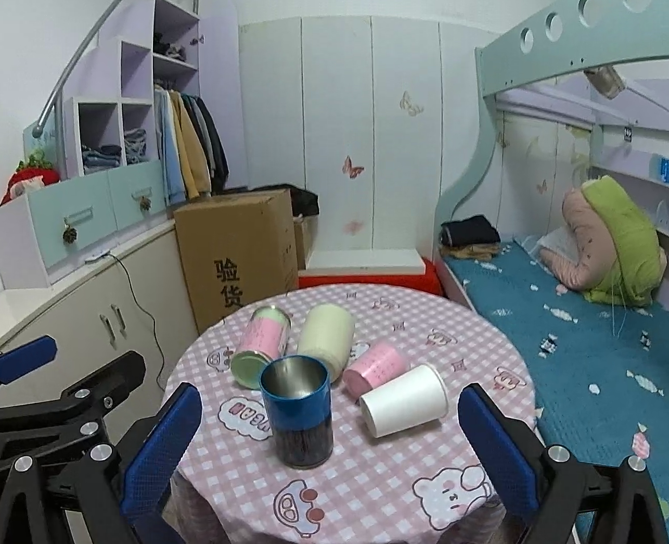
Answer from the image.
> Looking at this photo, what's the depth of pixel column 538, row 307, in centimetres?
It's roughly 113.1 cm from the lens.
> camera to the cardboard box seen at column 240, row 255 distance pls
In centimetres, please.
About 125.0 cm from the camera.
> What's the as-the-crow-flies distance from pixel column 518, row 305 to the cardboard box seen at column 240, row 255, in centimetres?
They're about 115.3 cm apart.
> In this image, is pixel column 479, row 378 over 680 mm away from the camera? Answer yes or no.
no
